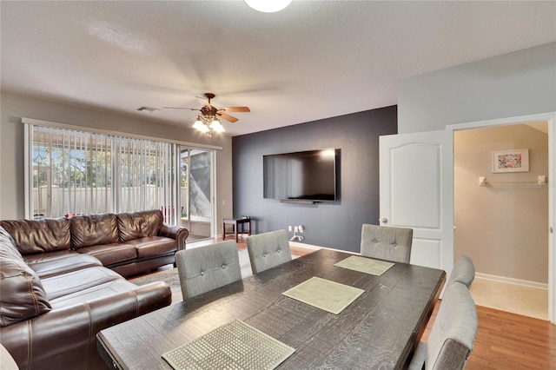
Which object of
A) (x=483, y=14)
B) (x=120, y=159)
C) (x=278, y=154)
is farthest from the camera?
(x=278, y=154)

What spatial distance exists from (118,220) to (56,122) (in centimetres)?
181

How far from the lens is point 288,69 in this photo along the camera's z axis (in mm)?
2832

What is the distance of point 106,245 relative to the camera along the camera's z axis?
3535 mm

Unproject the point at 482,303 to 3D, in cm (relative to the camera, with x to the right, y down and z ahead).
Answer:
(229, 133, 276)

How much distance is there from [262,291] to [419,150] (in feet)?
8.34

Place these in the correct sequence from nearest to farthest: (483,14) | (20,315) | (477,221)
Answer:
(20,315) < (483,14) < (477,221)

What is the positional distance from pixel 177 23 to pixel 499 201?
433cm

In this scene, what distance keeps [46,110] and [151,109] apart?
1476 millimetres

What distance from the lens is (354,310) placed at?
1206 mm

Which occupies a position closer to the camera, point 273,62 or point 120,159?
point 273,62

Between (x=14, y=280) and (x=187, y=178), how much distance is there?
4.84 m

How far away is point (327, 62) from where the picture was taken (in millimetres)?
2662

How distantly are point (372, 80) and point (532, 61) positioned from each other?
1.48 meters

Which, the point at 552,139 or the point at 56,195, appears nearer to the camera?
the point at 552,139

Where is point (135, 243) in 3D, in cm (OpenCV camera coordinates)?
(-210, 87, 365)

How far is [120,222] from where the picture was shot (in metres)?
3.98

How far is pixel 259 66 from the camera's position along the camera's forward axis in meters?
2.75

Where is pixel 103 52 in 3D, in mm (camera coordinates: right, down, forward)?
(-1734, -1319, 2457)

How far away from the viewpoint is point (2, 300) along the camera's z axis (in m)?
1.18

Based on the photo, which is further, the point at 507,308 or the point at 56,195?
the point at 56,195

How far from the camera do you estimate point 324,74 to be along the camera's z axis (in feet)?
9.62

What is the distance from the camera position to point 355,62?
2.65m
